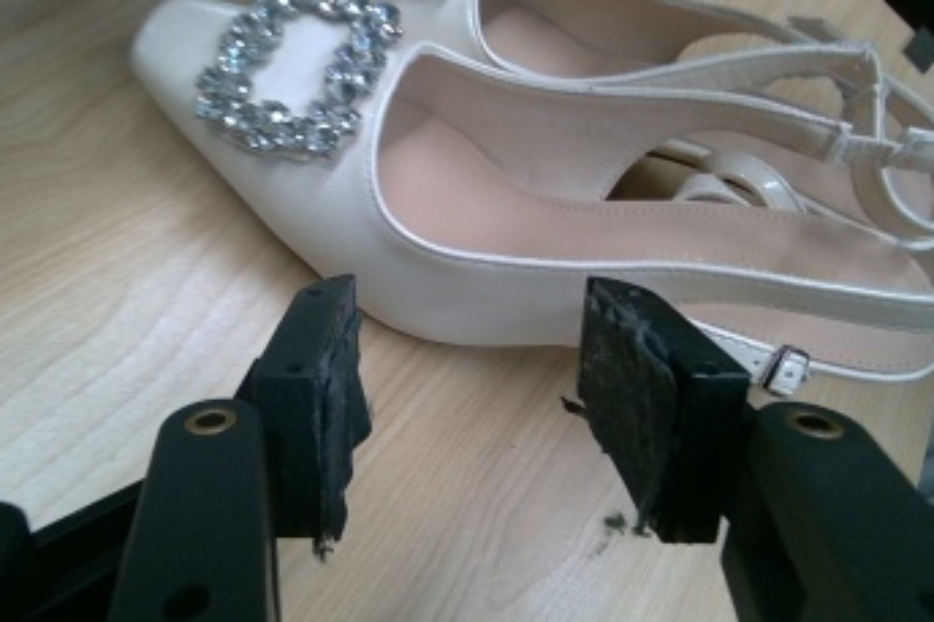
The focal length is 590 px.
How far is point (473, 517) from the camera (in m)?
0.17
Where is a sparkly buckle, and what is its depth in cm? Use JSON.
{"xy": [275, 131], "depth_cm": 14.5}
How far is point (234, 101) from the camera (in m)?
0.15
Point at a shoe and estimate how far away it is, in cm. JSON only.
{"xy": [462, 207], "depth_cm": 18.7}
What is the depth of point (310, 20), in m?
0.16
